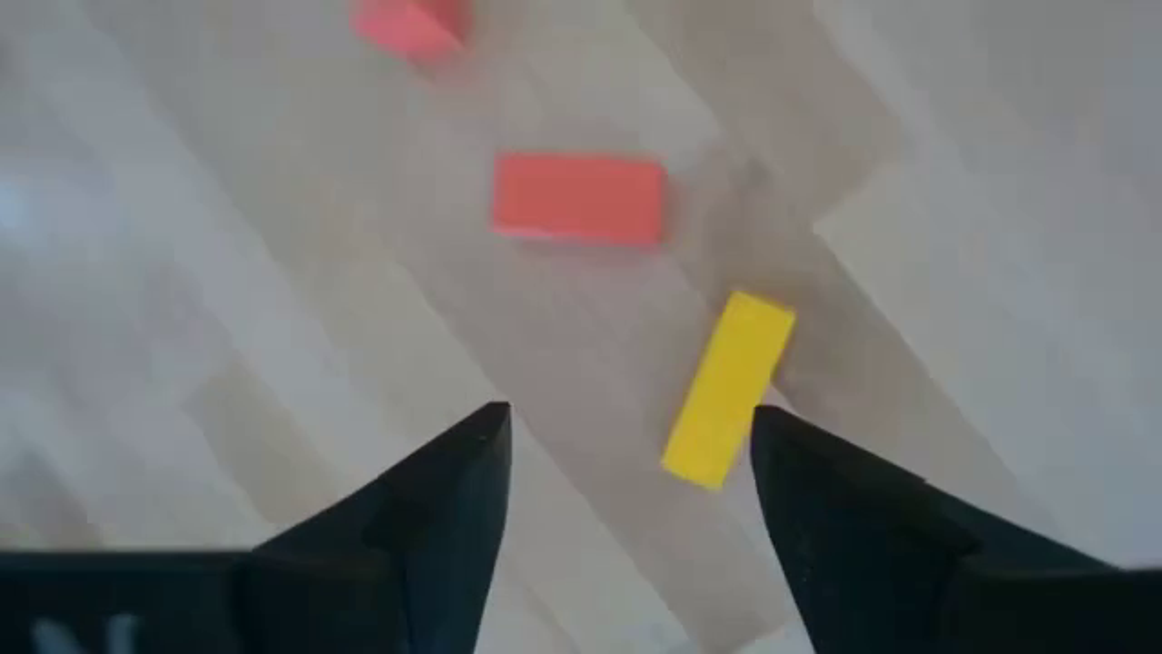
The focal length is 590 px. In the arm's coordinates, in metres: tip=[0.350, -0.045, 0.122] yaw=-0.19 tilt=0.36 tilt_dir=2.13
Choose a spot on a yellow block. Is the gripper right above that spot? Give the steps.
Yellow block: pixel (727, 391)
Where the gripper would land: (686, 340)
Offset right in the picture ≈ 0.017 m
Offset up in the picture ≈ -0.018 m
Picture right, in the arm's axes = (cos(yaw), sin(yaw)) = (cos(-0.19), sin(-0.19)) = (0.982, -0.189)
Picture up, in the arm's axes = (-sin(yaw), cos(yaw)) = (0.189, 0.982)
Move = offset right · picture right + offset up · picture up = 0.017 · (0.982, -0.189) + (-0.018) · (0.189, 0.982) = (0.013, -0.021) m
Target = tip + move = (0.350, -0.045) + (0.013, -0.021) = (0.363, -0.066) m
Length of the move = √(0.013² + (-0.021)²) = 0.025 m
Lined up (within 0.02 m)? 0.025 ≥ 0.02, so no
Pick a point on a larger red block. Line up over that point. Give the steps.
Larger red block: pixel (578, 197)
Where the gripper would land: (686, 340)
Offset right in the picture ≈ -0.037 m
Offset up in the picture ≈ 0.054 m
Picture right, in the arm's axes = (cos(yaw), sin(yaw)) = (cos(-0.19), sin(-0.19)) = (0.982, -0.189)
Picture up, in the arm's axes = (-sin(yaw), cos(yaw)) = (0.189, 0.982)
Move = offset right · picture right + offset up · picture up = -0.037 · (0.982, -0.189) + 0.054 · (0.189, 0.982) = (-0.026, 0.060) m
Target = tip + move = (0.350, -0.045) + (-0.026, 0.060) = (0.324, 0.015) m
Length of the move = √((-0.026)² + 0.060²) = 0.065 m
Lined up already (within 0.02 m)? 0.065 ≥ 0.02, so no
